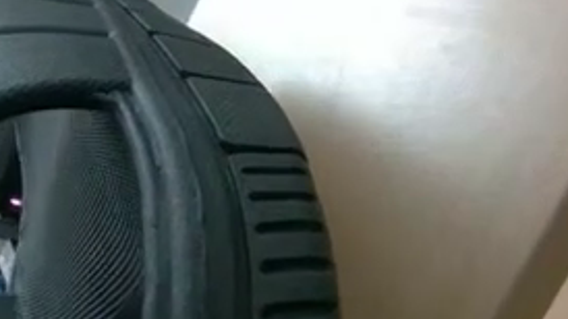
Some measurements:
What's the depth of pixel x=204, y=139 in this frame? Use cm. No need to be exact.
around 8 centimeters
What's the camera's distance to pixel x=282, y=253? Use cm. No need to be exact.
around 7 centimeters
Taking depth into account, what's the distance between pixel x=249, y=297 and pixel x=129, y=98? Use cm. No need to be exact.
around 3 centimeters
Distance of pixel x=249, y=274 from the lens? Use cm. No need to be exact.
around 7 centimeters
